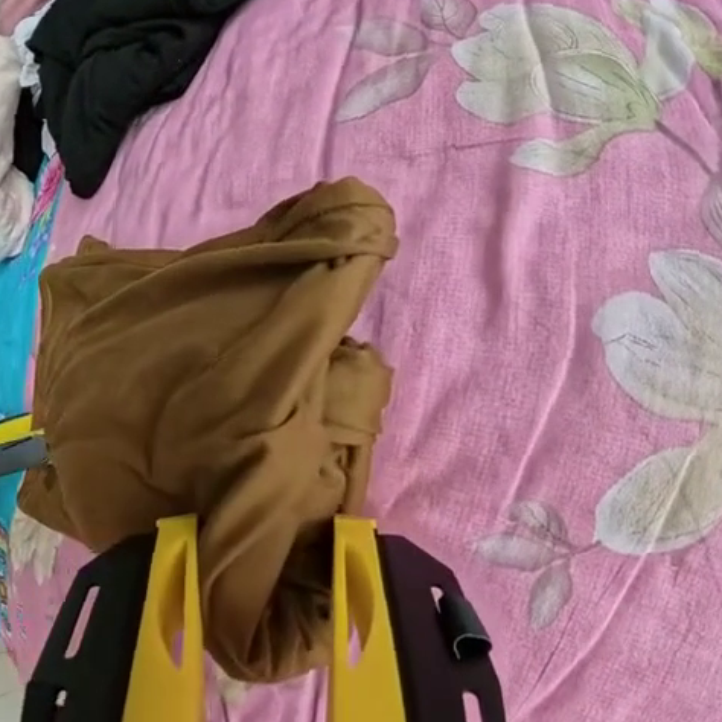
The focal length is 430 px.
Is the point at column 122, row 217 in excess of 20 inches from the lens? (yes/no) No.
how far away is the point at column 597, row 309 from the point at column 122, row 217 It's about 13.1 inches.
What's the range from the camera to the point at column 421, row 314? The camera is 7.0 inches from the point at column 421, row 314.
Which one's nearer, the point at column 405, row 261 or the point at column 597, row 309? The point at column 597, row 309, it seems.
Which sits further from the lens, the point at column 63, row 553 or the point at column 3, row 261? The point at column 3, row 261 is the farther one.
